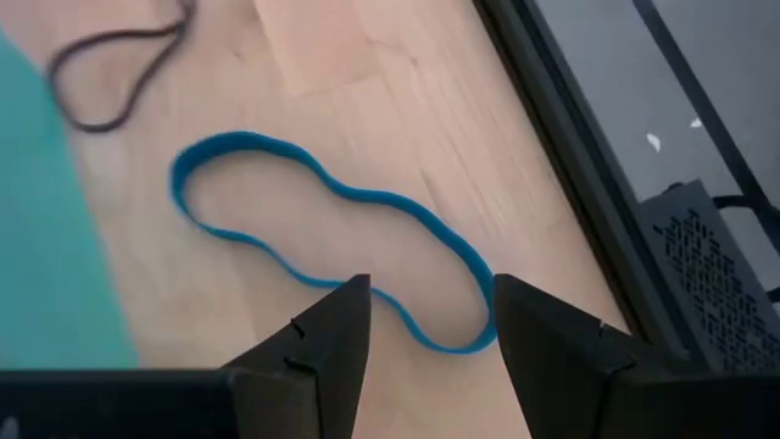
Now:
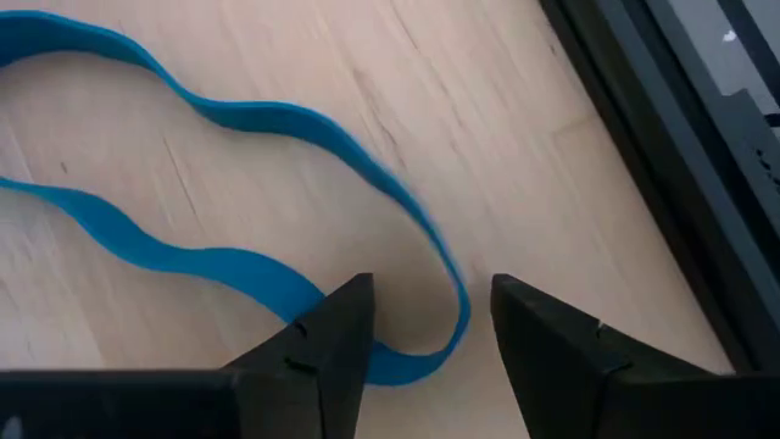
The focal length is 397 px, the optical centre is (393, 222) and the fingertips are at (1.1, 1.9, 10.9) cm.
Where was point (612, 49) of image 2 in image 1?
[583, 180]
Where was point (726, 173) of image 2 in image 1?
[645, 257]
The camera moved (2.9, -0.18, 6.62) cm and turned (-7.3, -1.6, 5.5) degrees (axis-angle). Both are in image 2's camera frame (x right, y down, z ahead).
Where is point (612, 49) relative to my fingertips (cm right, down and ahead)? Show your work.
Match in image 1: (583, 180)
Lens distortion: small
Corrected for the turn = (583, 180) rotated by (7.3, 1.6, -5.5) degrees = (594, 107)
Shift in y = 107 − 49 = 58 px
Pixels from centre = 107 − 222 = -115 px
Depth = (focal length × move down − pixels from centre × move ahead) / shift = (397 × (-0.18) − (-115) × 6.62) / 58 = (-71.46 − (-761.3)) / 58 = 689.84 / 58 = 11.9 cm
Right of the camera = (x − centre x) × depth / focal length = (612 − 393) × 11.9 / 397 = 6.6 cm
Down from the camera = (y − centre y) × depth / focal length = (49 − 222) × 11.9 / 397 = -5.2 cm
Offset = (right, down, depth) − fingertips = (6.6, -5.2, 11.9) − (1.1, 1.9, 10.9) = (5.5, -7.1, 1.0) cm
Between the fingers? no
